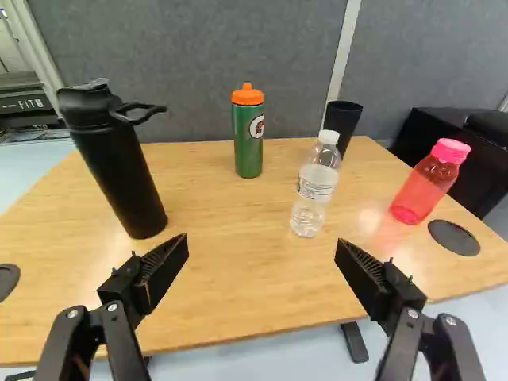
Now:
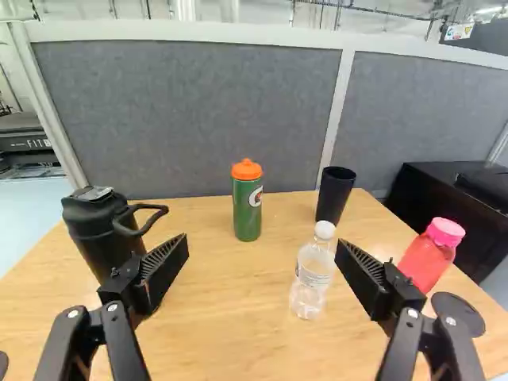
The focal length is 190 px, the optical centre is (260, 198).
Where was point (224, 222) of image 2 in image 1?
[224, 162]
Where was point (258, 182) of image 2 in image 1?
[259, 109]
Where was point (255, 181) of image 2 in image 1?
[257, 107]
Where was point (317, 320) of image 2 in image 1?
[316, 237]
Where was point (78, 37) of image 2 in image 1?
out of view
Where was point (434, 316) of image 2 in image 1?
[429, 238]
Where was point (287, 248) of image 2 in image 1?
[288, 184]
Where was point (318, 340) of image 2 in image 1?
[316, 253]
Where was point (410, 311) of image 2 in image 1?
on the gripper
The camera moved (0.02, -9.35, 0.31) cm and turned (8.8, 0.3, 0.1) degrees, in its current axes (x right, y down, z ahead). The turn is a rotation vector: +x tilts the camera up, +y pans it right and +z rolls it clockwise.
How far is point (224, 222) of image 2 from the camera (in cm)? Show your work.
Same point in image 1: (224, 162)
Lens distortion: small
With the camera's turn undone = (224, 162) rotated by (-8.8, -0.3, -0.1) degrees = (224, 192)
Disparity in y = 192 - 222 = -30 px
Pixels from centre = 192 - 198 = -6 px
Depth = (focal length · move down - pixels from centre · move ahead) / disparity = (190 · (-9.35) - (-6) · 0.31) / (-30) = (-1776.5 - (-1.86)) / (-30) = -1774.64 / (-30) = 59.2 cm
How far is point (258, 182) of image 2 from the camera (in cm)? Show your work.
Same point in image 1: (259, 109)
Lens distortion: small
With the camera's turn undone = (259, 109) rotated by (-8.8, -0.3, -0.1) degrees = (258, 142)
Disparity in y = 142 - 182 = -40 px
Pixels from centre = 142 - 198 = -56 px
Depth = (focal length · move down - pixels from centre · move ahead) / disparity = (190 · (-9.35) - (-56) · 0.31) / (-40) = (-1776.5 - (-17.36)) / (-40) = -1759.14 / (-40) = 44.0 cm
